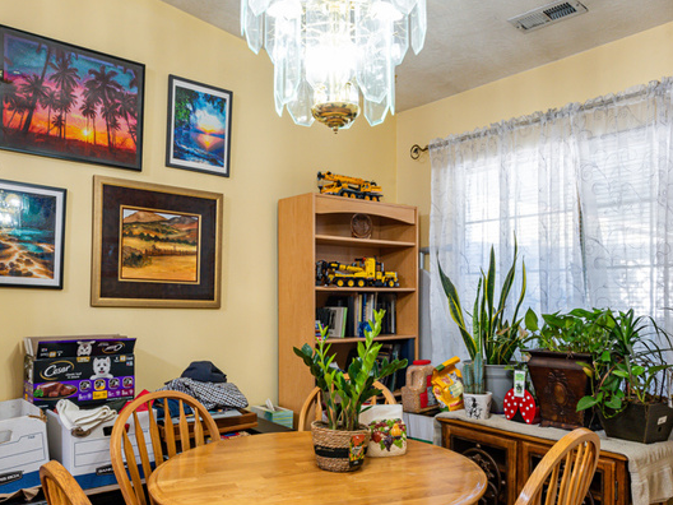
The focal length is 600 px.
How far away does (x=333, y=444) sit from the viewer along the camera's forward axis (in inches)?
72.4

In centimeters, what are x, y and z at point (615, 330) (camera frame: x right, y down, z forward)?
(120, 34, 253)

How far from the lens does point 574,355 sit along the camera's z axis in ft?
8.41

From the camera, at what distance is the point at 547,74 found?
337 cm

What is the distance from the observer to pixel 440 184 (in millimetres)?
3866

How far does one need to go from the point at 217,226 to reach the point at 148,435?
47.0 inches

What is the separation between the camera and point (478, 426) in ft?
8.98

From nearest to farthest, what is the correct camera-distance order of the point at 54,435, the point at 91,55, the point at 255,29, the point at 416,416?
the point at 255,29 → the point at 54,435 → the point at 91,55 → the point at 416,416

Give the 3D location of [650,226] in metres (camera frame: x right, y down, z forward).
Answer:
(1.47, -0.12, 2.78)

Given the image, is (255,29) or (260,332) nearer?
(255,29)

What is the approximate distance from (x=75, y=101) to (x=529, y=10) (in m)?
2.14

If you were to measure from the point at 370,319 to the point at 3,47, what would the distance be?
2278 millimetres

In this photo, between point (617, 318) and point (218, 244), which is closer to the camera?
point (617, 318)

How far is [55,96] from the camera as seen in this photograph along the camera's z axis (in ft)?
9.09

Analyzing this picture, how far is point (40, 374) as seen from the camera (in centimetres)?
247

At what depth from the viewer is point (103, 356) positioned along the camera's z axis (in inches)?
102

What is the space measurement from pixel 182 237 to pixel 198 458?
1405 mm

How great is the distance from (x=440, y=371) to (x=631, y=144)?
4.86 ft

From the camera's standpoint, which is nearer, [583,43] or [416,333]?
[583,43]

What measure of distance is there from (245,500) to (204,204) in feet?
6.42

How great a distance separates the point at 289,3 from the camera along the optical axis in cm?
194

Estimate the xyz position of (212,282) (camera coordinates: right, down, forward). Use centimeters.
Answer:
(-67, 17, 325)

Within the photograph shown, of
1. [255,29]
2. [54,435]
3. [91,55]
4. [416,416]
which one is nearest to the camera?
[255,29]
